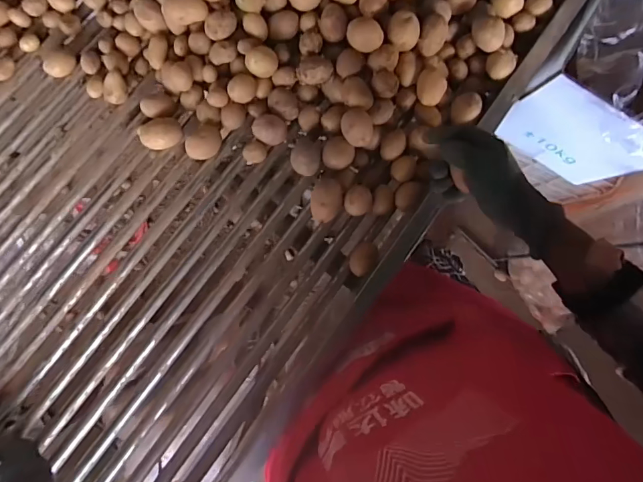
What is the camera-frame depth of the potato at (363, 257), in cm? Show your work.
Edge pixels: (362, 242), (362, 277)
Physical span across the line of sight ≈ 4.9 cm
Apparent span = 277 - 242 = 35 px
Focal length ≈ 430 px
Distance = focal length * physical span / apparent span = 430 * 4.9 / 35 = 60.2 cm
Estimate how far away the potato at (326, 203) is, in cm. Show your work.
Edge pixels: (326, 176), (326, 223)
Physical span across the line of sight ≈ 6.6 cm
Apparent span = 223 - 176 = 47 px
Distance = focal length * physical span / apparent span = 430 * 6.6 / 47 = 60.4 cm
